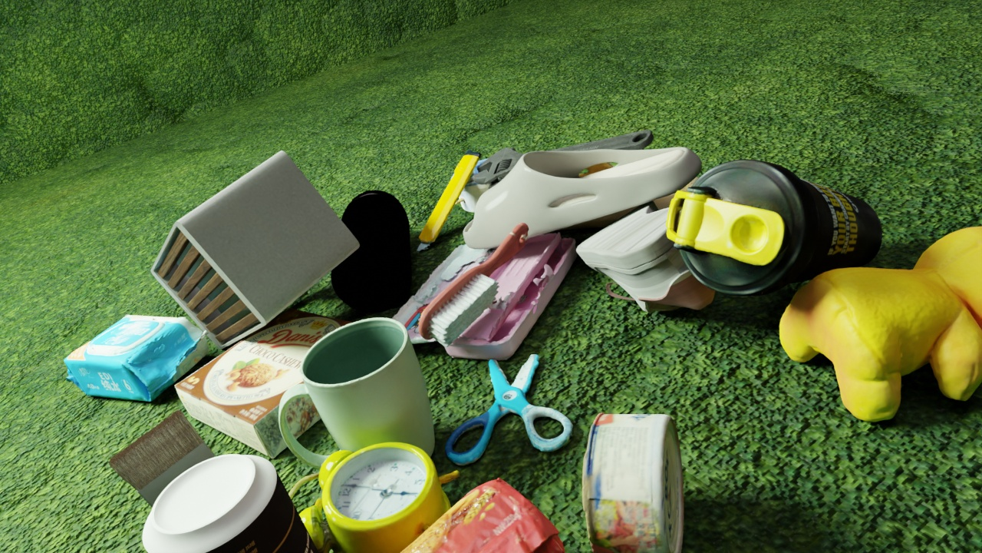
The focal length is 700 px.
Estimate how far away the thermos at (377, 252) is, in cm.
84.3
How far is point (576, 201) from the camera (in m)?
0.689
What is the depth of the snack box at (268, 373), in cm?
66.9
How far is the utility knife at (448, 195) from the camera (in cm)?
91.3
